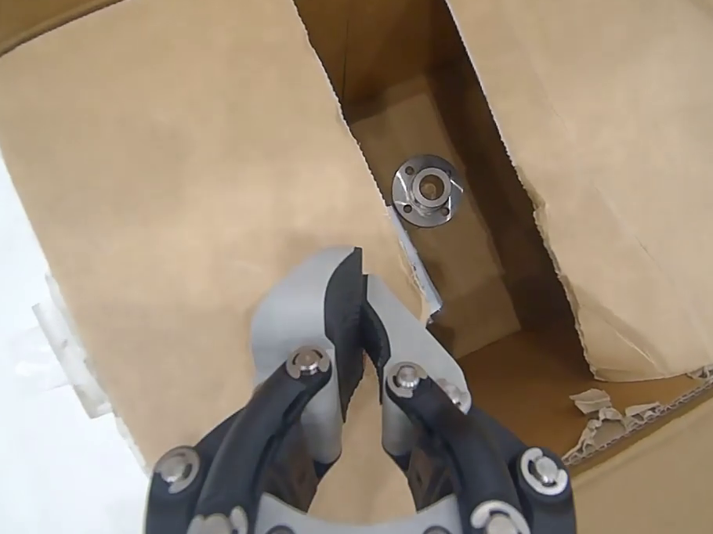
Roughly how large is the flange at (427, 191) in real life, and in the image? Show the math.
Actual size: about 5.7 cm
Opposite edges: (427, 155), (427, 228)
Size in pixels = 228 - 155 = 73 px
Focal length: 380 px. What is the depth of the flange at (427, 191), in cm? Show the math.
Depth = focal length * actual size / size in pixels = 380 * 5.7 / 73 = 29.7 cm
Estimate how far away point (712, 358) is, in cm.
15.5
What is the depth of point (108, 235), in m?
0.128
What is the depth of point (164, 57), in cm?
13.1
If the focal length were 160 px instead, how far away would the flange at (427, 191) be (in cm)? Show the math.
Depth = focal length * actual size / size in pixels = 160 * 5.7 / 73 = 12.5 cm
